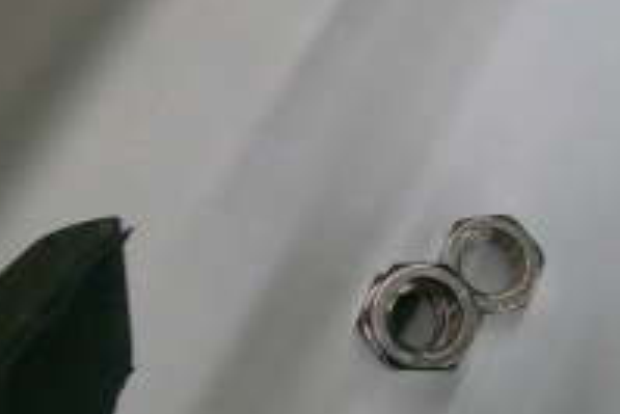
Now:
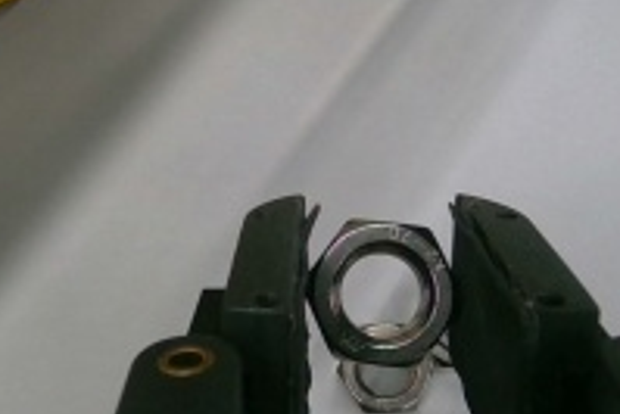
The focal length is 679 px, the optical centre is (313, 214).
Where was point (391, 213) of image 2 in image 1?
[405, 143]
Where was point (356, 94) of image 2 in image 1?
[357, 11]
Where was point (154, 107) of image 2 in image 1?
[129, 41]
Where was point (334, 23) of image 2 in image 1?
out of view
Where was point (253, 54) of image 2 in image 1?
out of view
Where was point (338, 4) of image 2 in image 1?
out of view
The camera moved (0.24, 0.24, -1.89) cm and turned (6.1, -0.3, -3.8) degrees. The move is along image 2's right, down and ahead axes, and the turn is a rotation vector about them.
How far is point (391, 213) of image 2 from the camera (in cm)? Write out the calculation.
In image 1: (405, 143)
Lens distortion: small
With the camera's turn undone = (405, 143) rotated by (-6.1, 0.3, 3.8) degrees = (410, 222)
Shift in x = 410 − 391 = 19 px
Pixels from centre = 410 − 313 = 97 px
Depth = (focal length × move right − pixels from centre × move ahead) ÷ shift = (679 × 0.24 − 97 × (-1.89)) ÷ 19 = (162.96 − (-183.33)) ÷ 19 = 346.29 ÷ 19 = 18.2 cm
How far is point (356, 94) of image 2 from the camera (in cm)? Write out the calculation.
In image 1: (357, 11)
Lens distortion: small
With the camera's turn undone = (357, 11) rotated by (-6.1, 0.3, 3.8) degrees = (370, 91)
Shift in x = 370 − 356 = 14 px
Pixels from centre = 370 − 313 = 57 px
Depth = (focal length × move right − pixels from centre × move ahead) ÷ shift = (679 × 0.24 − 57 × (-1.89)) ÷ 14 = (162.96 − (-107.73)) ÷ 14 = 270.69 ÷ 14 = 19.3 cm
